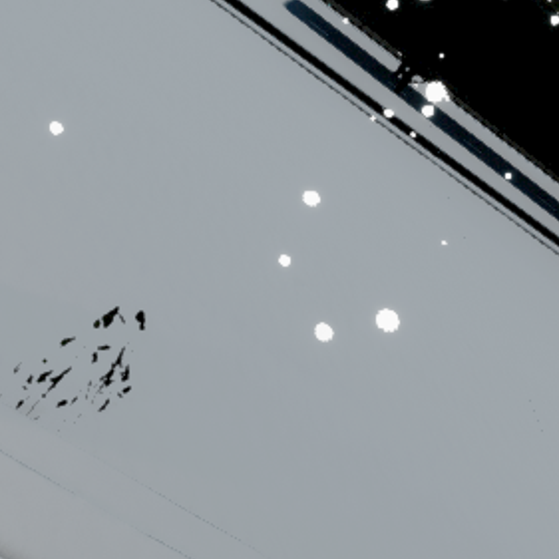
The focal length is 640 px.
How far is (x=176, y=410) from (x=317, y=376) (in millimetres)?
1526

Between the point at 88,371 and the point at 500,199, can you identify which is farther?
the point at 500,199

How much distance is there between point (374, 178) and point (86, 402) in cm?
728

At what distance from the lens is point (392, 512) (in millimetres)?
4810

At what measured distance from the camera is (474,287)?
9345 millimetres

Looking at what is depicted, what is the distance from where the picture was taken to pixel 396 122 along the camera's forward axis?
44.1 ft

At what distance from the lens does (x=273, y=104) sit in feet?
31.6

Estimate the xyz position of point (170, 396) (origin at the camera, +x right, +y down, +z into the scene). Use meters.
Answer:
(-0.69, 0.69, 4.19)

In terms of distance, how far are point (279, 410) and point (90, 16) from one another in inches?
221

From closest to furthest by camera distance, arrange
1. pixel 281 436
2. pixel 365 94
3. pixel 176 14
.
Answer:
1. pixel 281 436
2. pixel 176 14
3. pixel 365 94

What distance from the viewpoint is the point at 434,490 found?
17.4 feet

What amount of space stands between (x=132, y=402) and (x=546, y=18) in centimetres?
1390

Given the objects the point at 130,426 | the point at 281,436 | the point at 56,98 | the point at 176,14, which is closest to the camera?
the point at 130,426

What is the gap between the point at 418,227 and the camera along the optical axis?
31.9 feet

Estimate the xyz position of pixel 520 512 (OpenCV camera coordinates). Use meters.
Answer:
(2.02, 1.88, 5.88)

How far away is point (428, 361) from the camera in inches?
267

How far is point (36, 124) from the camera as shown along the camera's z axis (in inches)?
207

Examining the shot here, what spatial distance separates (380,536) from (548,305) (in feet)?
25.0

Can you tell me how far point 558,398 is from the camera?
8288 millimetres

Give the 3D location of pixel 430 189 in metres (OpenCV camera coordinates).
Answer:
(2.81, -1.71, 11.76)

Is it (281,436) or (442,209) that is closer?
(281,436)

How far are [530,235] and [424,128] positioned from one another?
130 inches

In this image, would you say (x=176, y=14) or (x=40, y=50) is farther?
(x=176, y=14)
